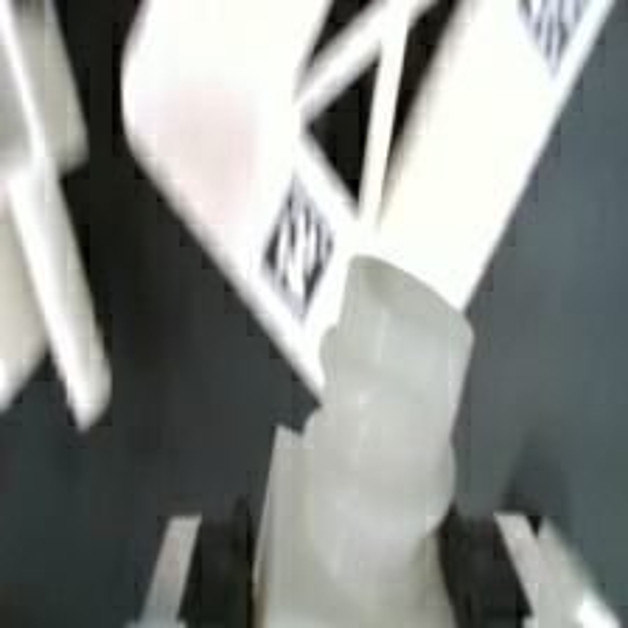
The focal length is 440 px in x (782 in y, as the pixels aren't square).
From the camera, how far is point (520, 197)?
0.588 feet

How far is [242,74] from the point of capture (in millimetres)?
142

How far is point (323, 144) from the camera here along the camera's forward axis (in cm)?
16.7

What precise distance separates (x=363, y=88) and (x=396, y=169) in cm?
2.4

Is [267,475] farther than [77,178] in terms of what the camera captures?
Yes

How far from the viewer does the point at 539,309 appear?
0.619 ft

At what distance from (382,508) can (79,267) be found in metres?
0.13

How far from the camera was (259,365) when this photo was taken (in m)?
0.18

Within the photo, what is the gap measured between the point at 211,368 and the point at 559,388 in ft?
0.49

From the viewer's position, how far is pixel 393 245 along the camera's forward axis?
0.15 meters

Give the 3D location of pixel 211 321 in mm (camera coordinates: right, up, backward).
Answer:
(-42, -3, -176)

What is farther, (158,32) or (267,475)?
(267,475)

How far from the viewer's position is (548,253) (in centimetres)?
18.5

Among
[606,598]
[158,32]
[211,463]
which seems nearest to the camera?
[158,32]

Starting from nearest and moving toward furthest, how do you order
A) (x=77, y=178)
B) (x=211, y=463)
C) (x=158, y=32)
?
1. (x=158, y=32)
2. (x=77, y=178)
3. (x=211, y=463)

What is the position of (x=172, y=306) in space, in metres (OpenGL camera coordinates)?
(-0.057, 0.000, -0.173)

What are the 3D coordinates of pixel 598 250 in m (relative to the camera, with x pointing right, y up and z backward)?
(0.118, 0.014, -0.187)

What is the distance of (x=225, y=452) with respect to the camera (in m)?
0.19

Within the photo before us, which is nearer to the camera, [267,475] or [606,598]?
[267,475]

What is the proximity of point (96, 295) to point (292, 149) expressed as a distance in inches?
3.29

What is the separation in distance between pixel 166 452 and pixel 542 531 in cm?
16.7

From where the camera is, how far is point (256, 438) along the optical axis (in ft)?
0.61

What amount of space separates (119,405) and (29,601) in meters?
0.07
